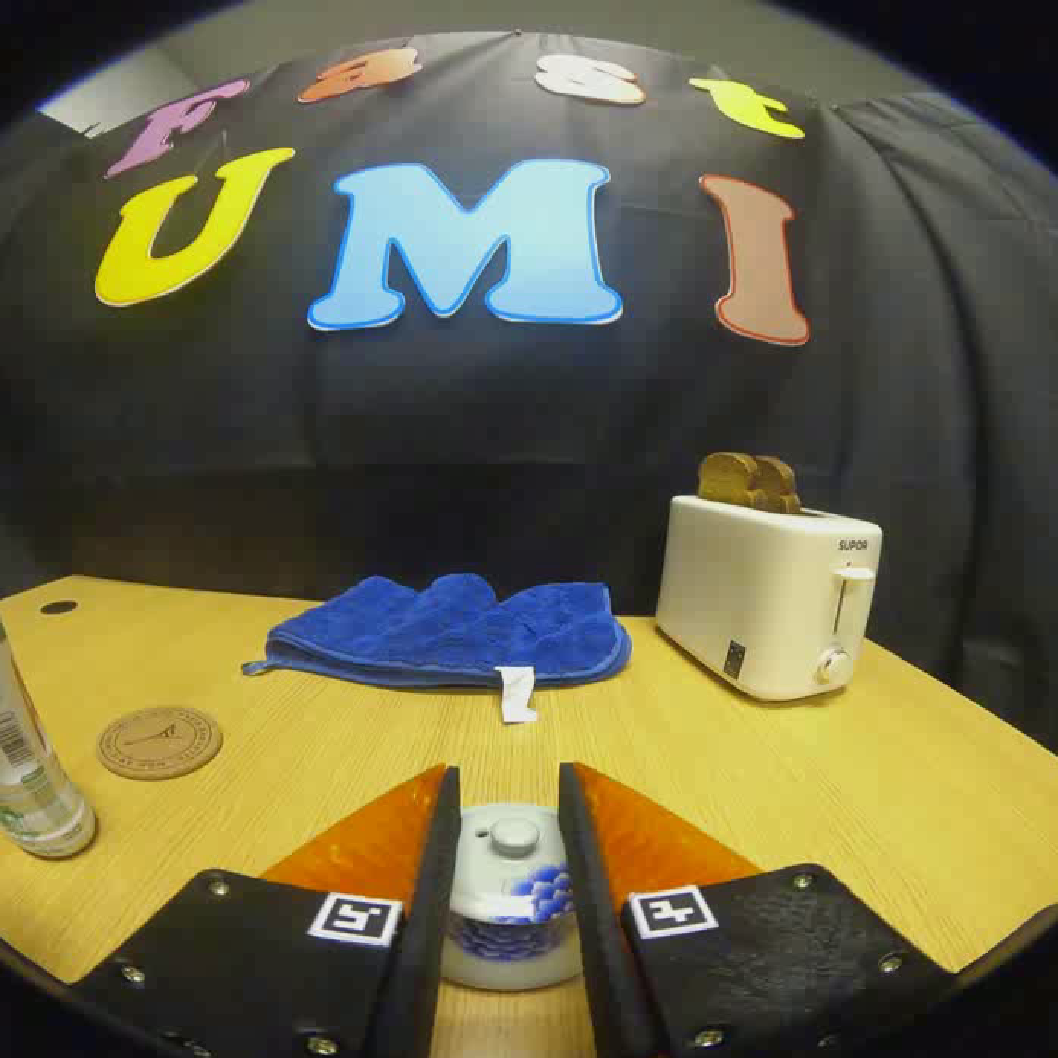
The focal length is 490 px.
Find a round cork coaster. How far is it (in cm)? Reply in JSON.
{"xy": [161, 742], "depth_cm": 22.5}
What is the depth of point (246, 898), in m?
0.059
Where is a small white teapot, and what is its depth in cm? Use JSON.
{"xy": [510, 901], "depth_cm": 8.9}
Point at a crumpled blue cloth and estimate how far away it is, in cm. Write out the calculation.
Location: (449, 629)
Edge pixels: (270, 631), (623, 631)
Apparent size = 623 − 270 = 353 px
True size ≈ 28.3 cm
Depth = focal length × true size ÷ apparent size = 490 × 28.3 ÷ 353 = 39.3 cm
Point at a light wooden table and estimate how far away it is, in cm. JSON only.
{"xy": [823, 794], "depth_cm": 19.4}
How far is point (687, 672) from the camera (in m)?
0.377
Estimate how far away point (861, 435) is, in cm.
51.9
